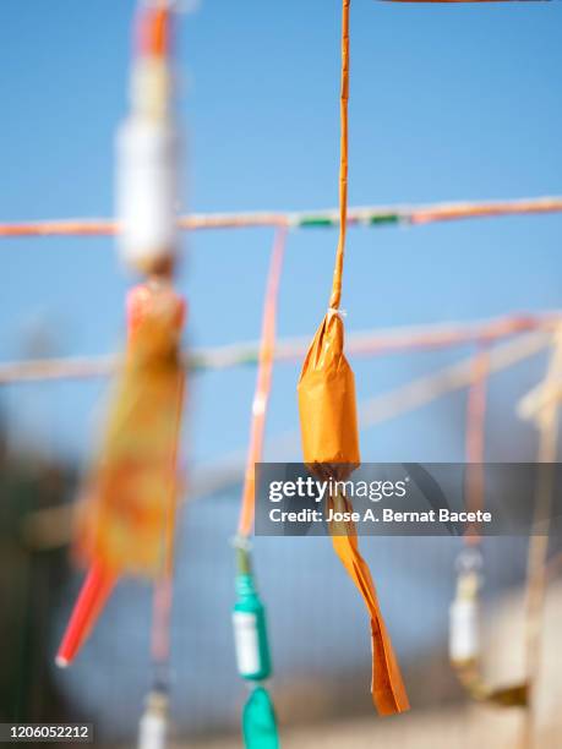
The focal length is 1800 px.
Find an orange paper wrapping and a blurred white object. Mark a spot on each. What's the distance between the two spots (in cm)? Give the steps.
Orange paper wrapping: at (140, 446), depth ≈ 80.7 cm
Blurred white object: at (147, 191), depth ≈ 76.3 cm
Offset across the image ≈ 11.0 cm
Depth offset = 80.7 − 76.3 = 4.4 cm
Straight-line distance = √(offset across the image² + depth offset²) = √(11.0² + 4.4²) = 11.8 cm
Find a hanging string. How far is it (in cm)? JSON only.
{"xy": [475, 439], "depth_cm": 155.1}
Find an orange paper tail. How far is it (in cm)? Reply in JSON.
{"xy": [378, 632], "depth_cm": 86.3}
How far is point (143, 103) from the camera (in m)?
0.78
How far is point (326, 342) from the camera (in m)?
0.88
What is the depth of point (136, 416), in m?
0.81
